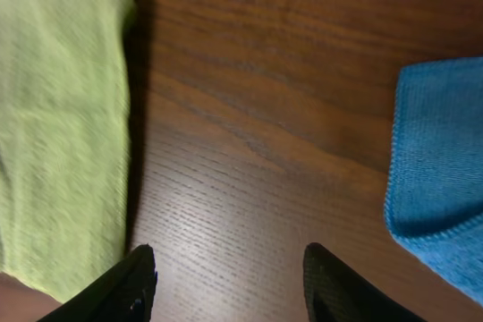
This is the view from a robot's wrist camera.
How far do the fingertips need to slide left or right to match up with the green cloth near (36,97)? Left by 156 mm.
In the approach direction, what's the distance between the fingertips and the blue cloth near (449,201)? 50 mm.
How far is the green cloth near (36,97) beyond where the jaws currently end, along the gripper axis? 163 mm.
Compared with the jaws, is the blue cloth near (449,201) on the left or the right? Right.
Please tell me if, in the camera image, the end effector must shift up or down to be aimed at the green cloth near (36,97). Up.
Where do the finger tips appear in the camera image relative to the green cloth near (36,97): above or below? Below.
